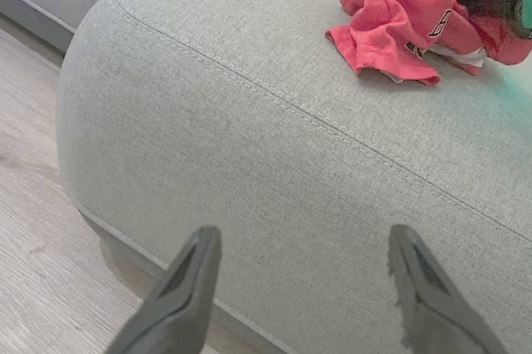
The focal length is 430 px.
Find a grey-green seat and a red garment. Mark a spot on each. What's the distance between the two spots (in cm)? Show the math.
Grey-green seat: at (327, 147), depth ≈ 31.3 cm
Red garment: at (409, 10), depth ≈ 34.2 cm
Gap in the image plane ≈ 13.2 cm
Depth gap = 34.2 − 31.3 = 2.9 cm
Straight-line distance = √(gap in the image plane² + depth gap²) = √(13.2² + 2.9²) = 13.5 cm
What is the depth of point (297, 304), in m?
0.369
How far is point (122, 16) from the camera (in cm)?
35.5
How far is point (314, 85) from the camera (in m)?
0.329
